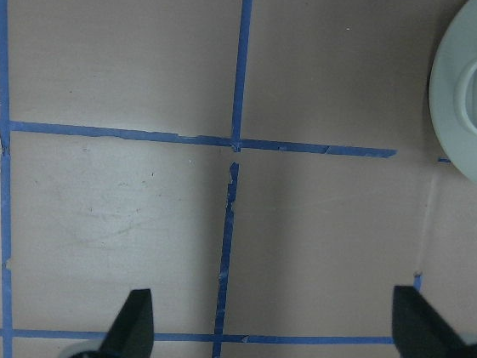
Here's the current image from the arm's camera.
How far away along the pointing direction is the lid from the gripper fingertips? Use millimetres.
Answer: 173
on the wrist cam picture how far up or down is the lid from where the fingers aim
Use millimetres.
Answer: 104 up
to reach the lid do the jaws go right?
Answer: Yes.
